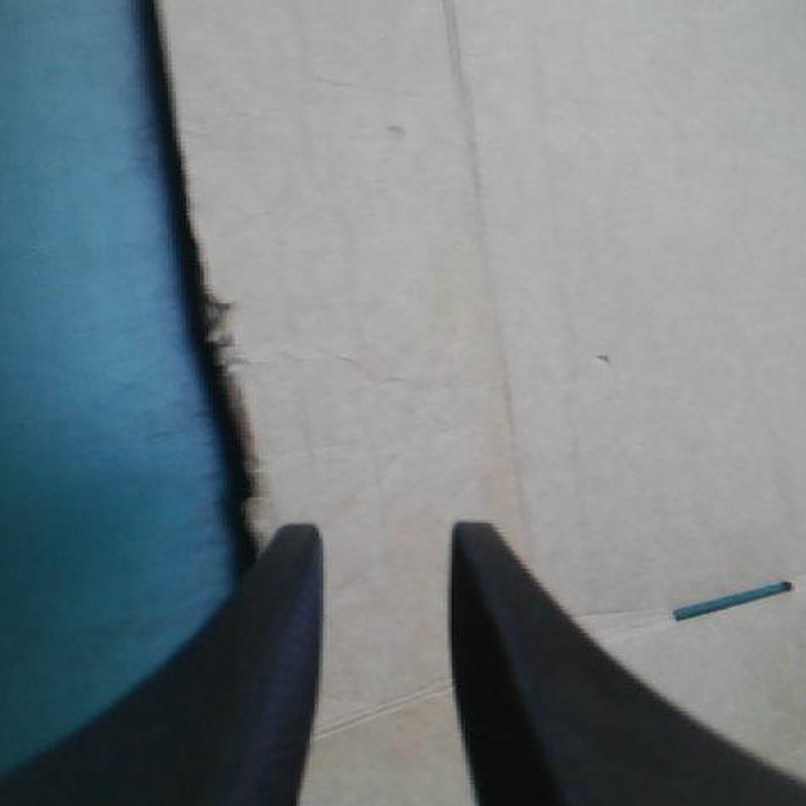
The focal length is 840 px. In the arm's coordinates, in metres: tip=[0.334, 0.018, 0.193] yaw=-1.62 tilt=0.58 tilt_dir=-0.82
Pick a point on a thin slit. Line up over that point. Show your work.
Thin slit: pixel (732, 600)
Going straight down, the gripper lands at: (213, 503)
Error right in the image: about 0.185 m
Error up in the image: about -0.048 m
Image right, in the arm's axes = (cos(yaw), sin(yaw)) = (cos(-1.62), sin(-1.62)) = (-0.049, -0.999)
Image up, in the arm's axes = (-sin(yaw), cos(yaw)) = (0.999, -0.049)
Move = error right * image right + error up * image up = 0.185 * (-0.049, -0.999) + (-0.048) * (0.999, -0.049) = (-0.057, -0.182) m
Target = tip + move = (0.334, 0.018) + (-0.057, -0.182) = (0.277, -0.164) m
Length of the move = sqrt((-0.057)^2 + (-0.182)^2) = 0.191 m
Lined up already (within 0.02 m)? 0.191 >= 0.02, so no
